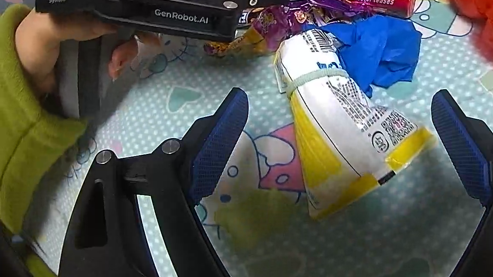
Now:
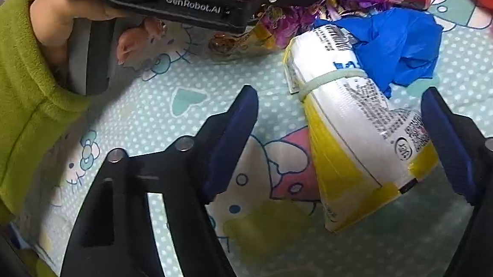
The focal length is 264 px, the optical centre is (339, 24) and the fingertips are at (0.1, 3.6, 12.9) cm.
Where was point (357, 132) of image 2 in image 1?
[338, 126]
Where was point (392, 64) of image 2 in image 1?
[373, 67]
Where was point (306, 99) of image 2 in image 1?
[292, 96]
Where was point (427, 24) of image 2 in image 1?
[406, 30]
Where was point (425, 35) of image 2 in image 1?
[405, 40]
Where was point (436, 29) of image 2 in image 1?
[415, 35]
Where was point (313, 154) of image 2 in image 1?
[298, 147]
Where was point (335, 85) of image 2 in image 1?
[318, 83]
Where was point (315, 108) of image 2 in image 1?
[300, 104]
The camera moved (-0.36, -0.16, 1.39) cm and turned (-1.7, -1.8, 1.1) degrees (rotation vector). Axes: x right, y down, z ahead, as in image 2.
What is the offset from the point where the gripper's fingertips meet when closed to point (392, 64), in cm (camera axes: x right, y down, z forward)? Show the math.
In image 1: (373, 67)
Lens distortion: too large to triangulate
Depth ≈ 13.4 cm
Right of the camera = (x - centre x) * depth / focal length = (392 - 339) * 13.4 / 264 = 2.7 cm
Down from the camera = (y - centre y) * depth / focal length = (64 - 24) * 13.4 / 264 = 2.0 cm
From the fingertips = (right, down, depth) - fingertips = (2.7, 2.0, 13.4) - (0.1, 3.6, 12.9) = (2.6, -1.6, 0.5) cm
Would closing now pinch that exact spot? maybe
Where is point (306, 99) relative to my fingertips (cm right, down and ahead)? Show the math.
In image 1: (292, 96)
Lens distortion: small
Without the rotation = (292, 96) rotated by (1.7, 1.8, -1.1) degrees = (302, 88)
Parallax in y = 88 - 99 = -11 px
Pixels from centre = 88 - 24 = 64 px
Depth = (focal length * move down - pixels from centre * move ahead) / parallax = (264 * (-0.16) - 64 * 1.39) / (-11) = (-42.24 - 88.96) / (-11) = -131.2 / (-11) = 11.9 cm
Right of the camera ≈ -1.6 cm
Down from the camera ≈ 3.5 cm
From the fingertips = (right, down, depth) - fingertips = (-1.6, 3.5, 11.9) - (0.1, 3.6, 12.9) = (-1.7, -0.1, -1.0) cm
Would closing now pinch that exact spot? yes
